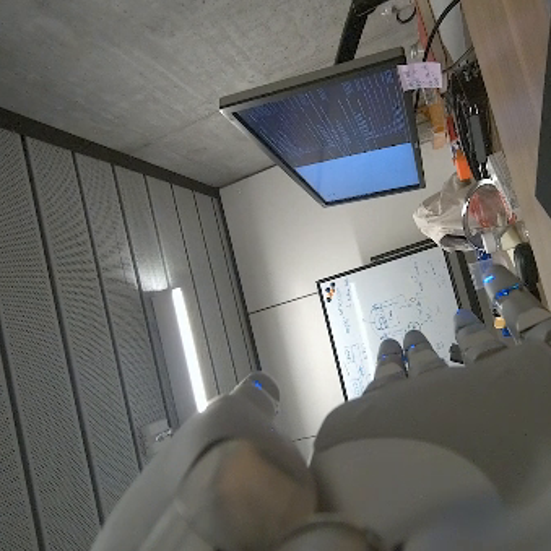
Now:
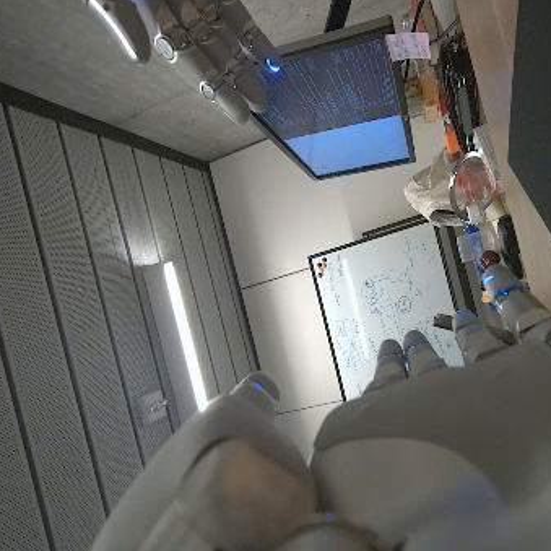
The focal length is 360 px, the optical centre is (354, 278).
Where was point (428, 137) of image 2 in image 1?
[437, 163]
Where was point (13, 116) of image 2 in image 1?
[31, 146]
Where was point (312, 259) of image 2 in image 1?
[321, 283]
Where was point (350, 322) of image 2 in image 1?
[358, 348]
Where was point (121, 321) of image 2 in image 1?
[128, 347]
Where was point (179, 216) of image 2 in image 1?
[189, 242]
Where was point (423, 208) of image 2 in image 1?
[432, 233]
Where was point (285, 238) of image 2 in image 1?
[293, 262]
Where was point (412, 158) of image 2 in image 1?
[421, 184]
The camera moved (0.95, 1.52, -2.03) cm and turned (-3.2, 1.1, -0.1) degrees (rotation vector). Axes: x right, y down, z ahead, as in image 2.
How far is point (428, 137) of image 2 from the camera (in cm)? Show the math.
In image 1: (437, 163)
Lens distortion: small, but non-square pixels can throw off triangulation
Estimated depth ~ 210.2 cm
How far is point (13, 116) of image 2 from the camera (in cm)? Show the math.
In image 1: (31, 146)
Lens distortion: small, but non-square pixels can throw off triangulation
Estimated depth ~ 139.4 cm
